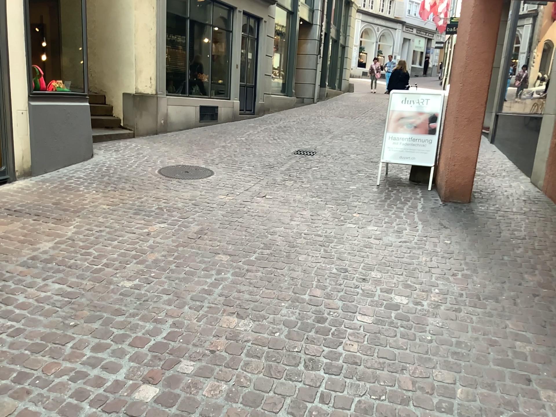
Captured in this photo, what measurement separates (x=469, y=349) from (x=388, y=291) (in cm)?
70

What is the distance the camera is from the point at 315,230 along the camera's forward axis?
410 centimetres

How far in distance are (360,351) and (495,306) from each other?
105 cm

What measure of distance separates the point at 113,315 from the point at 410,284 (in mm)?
1932

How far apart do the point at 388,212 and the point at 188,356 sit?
2.87 m

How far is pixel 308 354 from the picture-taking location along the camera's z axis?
239 cm

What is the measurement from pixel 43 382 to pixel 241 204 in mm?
2878

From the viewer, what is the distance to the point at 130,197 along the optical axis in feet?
15.9

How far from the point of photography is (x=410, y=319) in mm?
2732

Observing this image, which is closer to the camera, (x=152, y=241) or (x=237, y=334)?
(x=237, y=334)

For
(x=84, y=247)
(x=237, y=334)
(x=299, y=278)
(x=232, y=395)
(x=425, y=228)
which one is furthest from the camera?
(x=425, y=228)

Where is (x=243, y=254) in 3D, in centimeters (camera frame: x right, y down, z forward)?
(-23, 35, 359)

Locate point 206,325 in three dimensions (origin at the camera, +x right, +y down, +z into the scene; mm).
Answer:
(-380, 662, 2613)

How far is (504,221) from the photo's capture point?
4406 millimetres

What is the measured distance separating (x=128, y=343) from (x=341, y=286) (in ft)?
4.60

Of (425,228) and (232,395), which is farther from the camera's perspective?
(425,228)

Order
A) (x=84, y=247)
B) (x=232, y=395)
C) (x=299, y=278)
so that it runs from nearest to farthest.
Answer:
(x=232, y=395), (x=299, y=278), (x=84, y=247)

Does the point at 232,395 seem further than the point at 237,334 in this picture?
No

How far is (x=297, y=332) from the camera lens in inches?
101

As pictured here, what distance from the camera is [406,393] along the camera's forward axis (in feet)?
6.97

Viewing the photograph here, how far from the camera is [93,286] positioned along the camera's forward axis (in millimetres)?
3016

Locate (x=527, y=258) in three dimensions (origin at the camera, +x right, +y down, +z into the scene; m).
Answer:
(1.97, 0.39, 3.59)

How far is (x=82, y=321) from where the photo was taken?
2625mm
